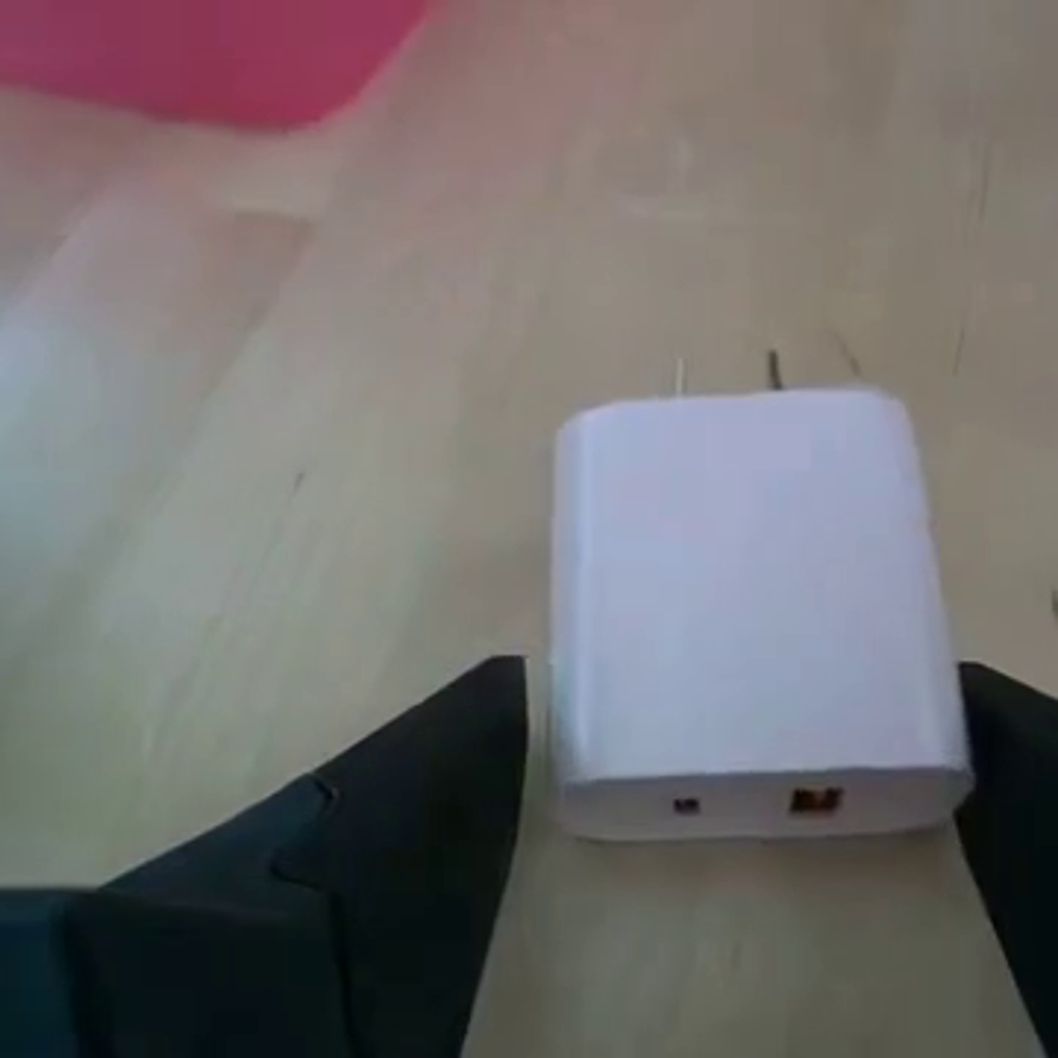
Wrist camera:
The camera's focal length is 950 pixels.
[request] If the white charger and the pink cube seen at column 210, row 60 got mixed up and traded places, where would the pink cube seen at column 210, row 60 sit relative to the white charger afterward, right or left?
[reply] Right
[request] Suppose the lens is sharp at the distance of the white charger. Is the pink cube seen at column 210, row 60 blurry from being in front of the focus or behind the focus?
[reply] Behind the focus
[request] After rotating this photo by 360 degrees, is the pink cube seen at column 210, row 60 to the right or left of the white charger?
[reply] Left
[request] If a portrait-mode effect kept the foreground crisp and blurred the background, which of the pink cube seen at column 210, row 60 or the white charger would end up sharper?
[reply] The white charger
